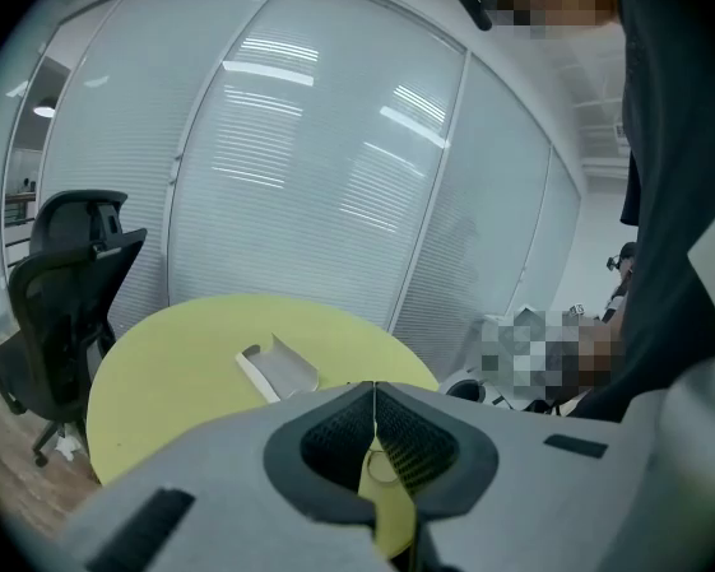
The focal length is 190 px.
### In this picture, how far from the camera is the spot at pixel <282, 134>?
The spot at pixel <282, 134> lies at roughly 60.7 centimeters from the camera.

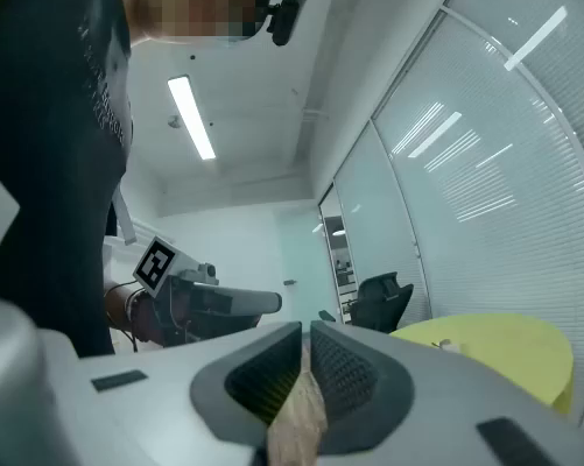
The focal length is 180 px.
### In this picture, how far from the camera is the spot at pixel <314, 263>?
The spot at pixel <314, 263> lies at roughly 299.7 centimeters from the camera.

